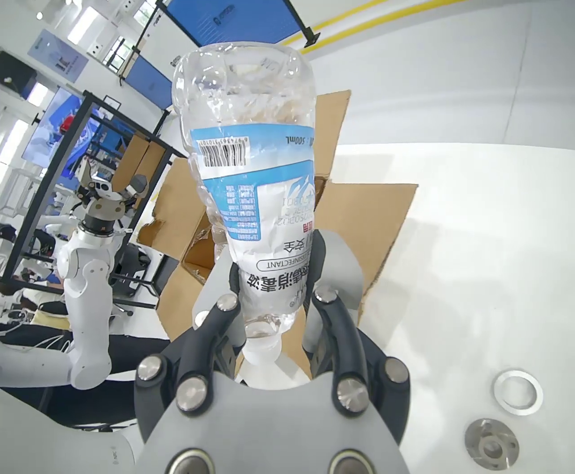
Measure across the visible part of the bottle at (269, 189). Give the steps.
Actual size ≈ 11.9 cm
Edge pixels: (230, 41), (300, 307)
Size in pixels = √((300 - 230)² + (307 - 41)²) = 275 px
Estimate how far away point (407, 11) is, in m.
1.42
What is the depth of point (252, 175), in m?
0.08
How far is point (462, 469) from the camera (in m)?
0.23
